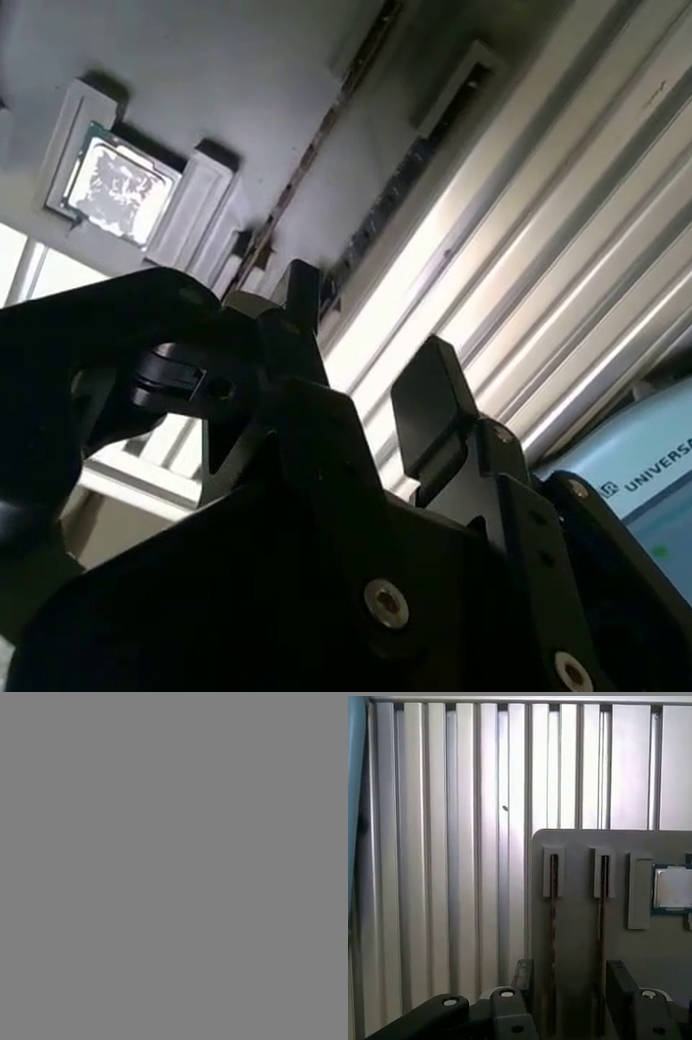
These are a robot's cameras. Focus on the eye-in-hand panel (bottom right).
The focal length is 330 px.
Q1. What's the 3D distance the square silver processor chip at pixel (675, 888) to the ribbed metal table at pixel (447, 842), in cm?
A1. 17.9cm.

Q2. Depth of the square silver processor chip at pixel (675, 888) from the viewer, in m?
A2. 0.236m.

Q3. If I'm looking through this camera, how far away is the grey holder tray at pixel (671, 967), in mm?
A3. 249mm.

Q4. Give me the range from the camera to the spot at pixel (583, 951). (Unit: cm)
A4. 25.3cm.

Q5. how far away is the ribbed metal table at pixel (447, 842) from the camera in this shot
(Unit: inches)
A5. 10.5in.

